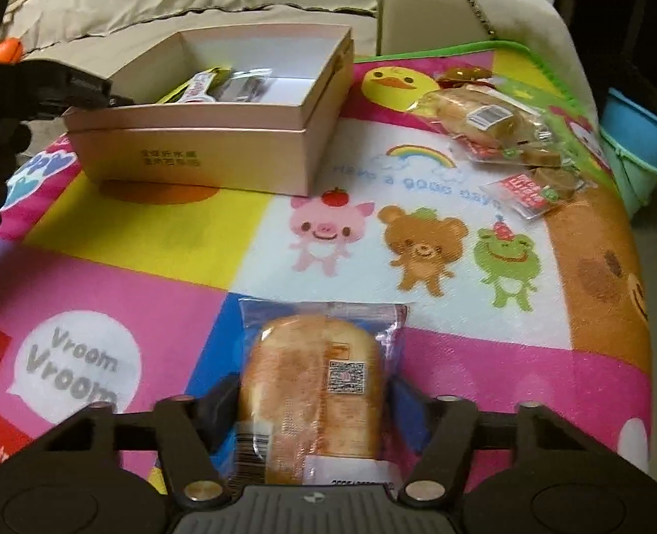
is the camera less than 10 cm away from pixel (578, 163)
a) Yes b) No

b

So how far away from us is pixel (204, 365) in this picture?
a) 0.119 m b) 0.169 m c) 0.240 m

b

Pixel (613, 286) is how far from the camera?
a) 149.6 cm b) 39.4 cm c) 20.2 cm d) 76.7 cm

c

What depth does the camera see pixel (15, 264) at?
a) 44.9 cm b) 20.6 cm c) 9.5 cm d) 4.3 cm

b

